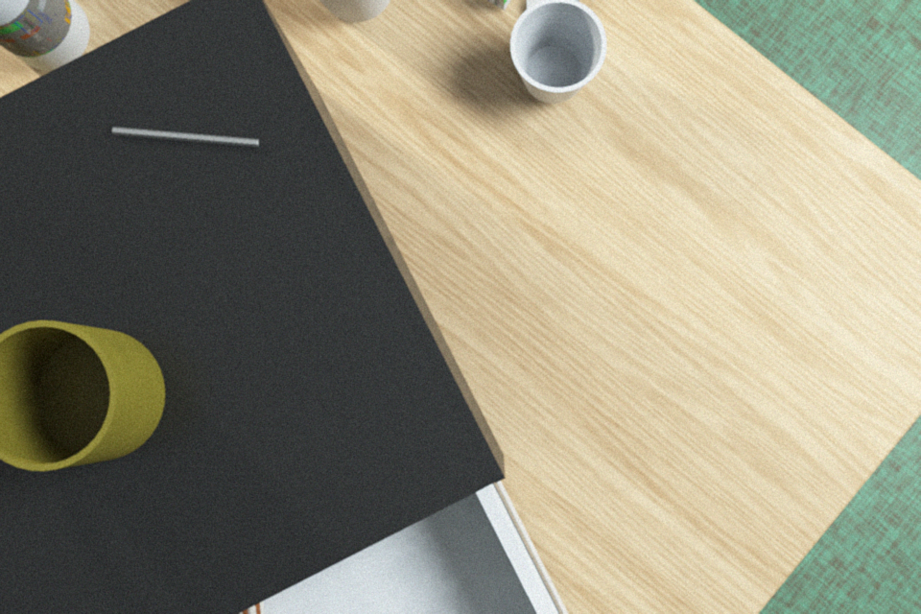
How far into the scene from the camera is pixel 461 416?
0.67m

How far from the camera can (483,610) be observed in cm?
74.3

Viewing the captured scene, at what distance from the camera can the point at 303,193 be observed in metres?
0.68

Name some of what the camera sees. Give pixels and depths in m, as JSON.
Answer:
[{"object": "cup", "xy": [557, 48], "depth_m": 0.937}]

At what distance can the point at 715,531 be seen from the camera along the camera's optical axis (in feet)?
3.00

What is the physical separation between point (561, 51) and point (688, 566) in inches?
15.46

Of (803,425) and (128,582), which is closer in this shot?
(128,582)

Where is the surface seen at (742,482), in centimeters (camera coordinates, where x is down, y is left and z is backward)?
(12.8, -20.6, -91.5)

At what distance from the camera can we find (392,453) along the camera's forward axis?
0.67m

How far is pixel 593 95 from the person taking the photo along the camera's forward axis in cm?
93.8

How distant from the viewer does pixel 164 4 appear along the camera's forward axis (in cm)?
95.3

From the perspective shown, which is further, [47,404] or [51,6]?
[51,6]

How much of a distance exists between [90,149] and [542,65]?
1.231 feet

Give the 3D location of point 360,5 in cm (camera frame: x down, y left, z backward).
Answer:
(-21.4, 7.1, -88.6)

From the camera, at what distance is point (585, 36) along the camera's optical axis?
0.90 meters

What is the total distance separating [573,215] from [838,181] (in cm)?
19.8

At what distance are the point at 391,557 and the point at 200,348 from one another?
0.18 meters
